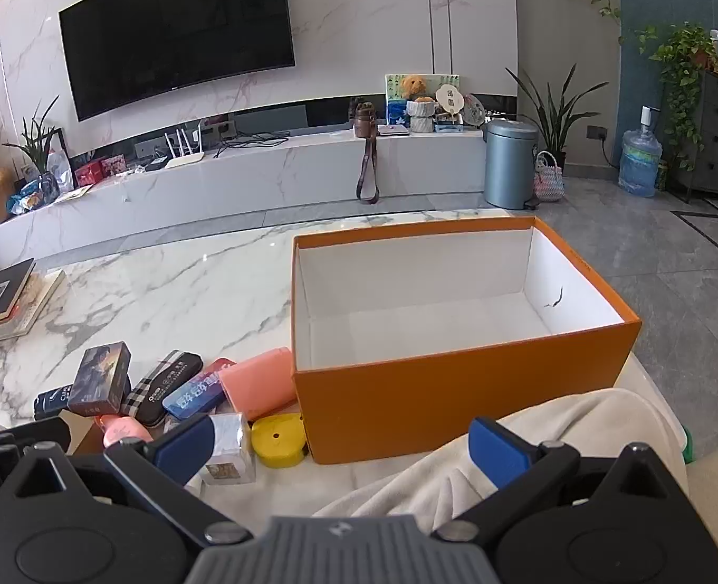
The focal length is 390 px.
<question>What's the range from the camera to the spot at pixel (287, 51), in m? Round it.</question>
<answer>1.6 m.</answer>
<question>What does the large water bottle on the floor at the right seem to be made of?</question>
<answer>Clear plastic.</answer>
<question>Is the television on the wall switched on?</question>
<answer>No, its screen is dark.</answer>
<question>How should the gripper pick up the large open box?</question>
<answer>Grip one thin side wall gently.</answer>
